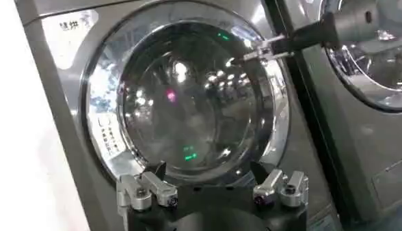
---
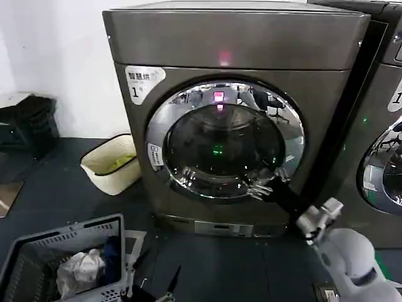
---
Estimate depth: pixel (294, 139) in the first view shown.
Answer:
About 465 mm.
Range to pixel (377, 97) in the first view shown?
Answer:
Around 545 mm.
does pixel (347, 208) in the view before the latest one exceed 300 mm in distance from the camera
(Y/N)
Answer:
Y.
